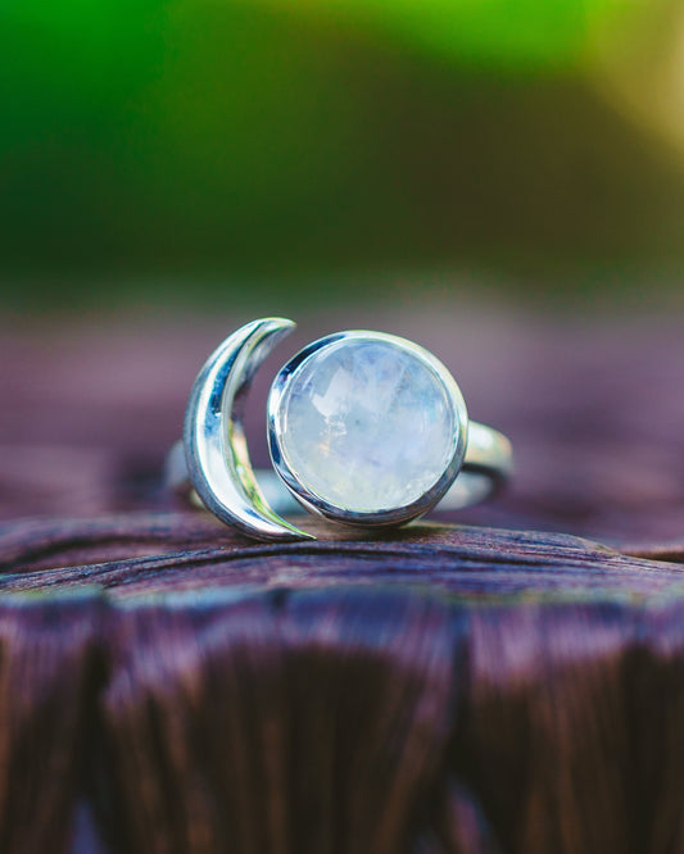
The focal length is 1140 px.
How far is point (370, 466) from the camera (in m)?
0.06
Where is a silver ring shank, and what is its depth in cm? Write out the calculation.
Pixel: (458, 495)
Opposite edges: (168, 485), (510, 467)
Size in pixels = √((510 − 168)² + (485 − 467)²) = 342 px
True size ≈ 2.4 cm
Depth = focal length × true size ÷ size in pixels = 1140 × 2.4 ÷ 342 = 8.0 cm
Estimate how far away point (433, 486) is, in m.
0.06
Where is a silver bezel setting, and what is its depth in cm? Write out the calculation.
Pixel: (349, 512)
Opposite edges: (267, 407), (462, 463)
Size in pixels = √((462 − 267)² + (463 − 407)²) = 203 px
True size ≈ 1.1 cm
Depth = focal length × true size ÷ size in pixels = 1140 × 1.1 ÷ 203 = 6.2 cm
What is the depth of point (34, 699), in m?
0.05
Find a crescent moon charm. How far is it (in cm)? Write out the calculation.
Pixel: (227, 434)
Opposite edges: (232, 334), (243, 531)
Size in pixels = √((243 − 232)² + (531 − 334)²) = 197 px
True size ≈ 1.1 cm
Depth = focal length × true size ÷ size in pixels = 1140 × 1.1 ÷ 197 = 6.4 cm
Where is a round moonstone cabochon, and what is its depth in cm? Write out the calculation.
Pixel: (367, 422)
Opposite edges: (277, 404), (462, 443)
Size in pixels = √((462 − 277)² + (443 − 404)²) = 189 px
True size ≈ 1.1 cm
Depth = focal length × true size ÷ size in pixels = 1140 × 1.1 ÷ 189 = 6.6 cm
